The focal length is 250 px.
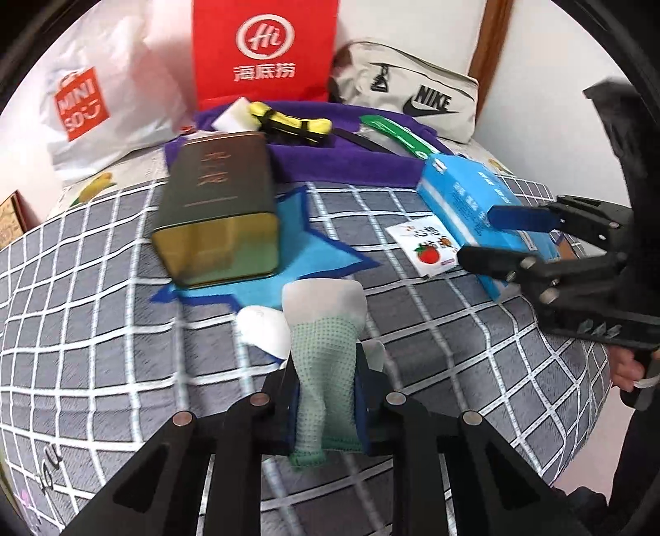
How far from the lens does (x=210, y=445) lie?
0.200 feet

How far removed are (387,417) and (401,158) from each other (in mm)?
252

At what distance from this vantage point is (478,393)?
0.144 metres

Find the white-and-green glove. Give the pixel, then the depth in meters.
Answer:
[324,351], 0.095 meters

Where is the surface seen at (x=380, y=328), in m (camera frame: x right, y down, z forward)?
(0.036, 0.028, 0.163)

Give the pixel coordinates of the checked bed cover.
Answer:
[103,330]

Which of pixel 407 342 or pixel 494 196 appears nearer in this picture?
pixel 407 342

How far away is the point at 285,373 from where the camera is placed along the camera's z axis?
90mm

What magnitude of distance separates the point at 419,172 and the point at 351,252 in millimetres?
143

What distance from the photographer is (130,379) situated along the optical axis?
11.6cm

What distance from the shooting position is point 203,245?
0.451ft

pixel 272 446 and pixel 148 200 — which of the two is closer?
pixel 272 446

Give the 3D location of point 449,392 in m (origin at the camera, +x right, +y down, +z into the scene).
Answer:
(0.082, 0.070, 0.143)

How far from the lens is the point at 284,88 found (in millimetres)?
319

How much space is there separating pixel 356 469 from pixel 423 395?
0.062m

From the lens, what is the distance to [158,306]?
149 millimetres

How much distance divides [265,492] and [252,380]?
2.59 inches

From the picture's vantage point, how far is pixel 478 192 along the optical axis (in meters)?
0.191
